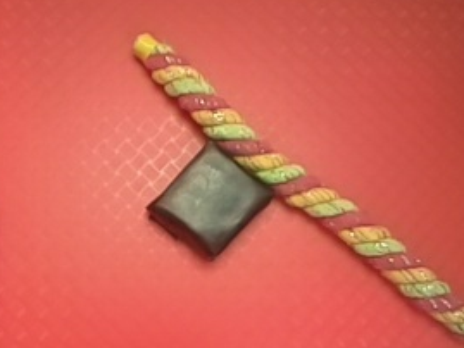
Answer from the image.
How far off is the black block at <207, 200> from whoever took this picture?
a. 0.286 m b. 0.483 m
a
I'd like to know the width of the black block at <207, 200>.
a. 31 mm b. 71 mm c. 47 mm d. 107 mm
c
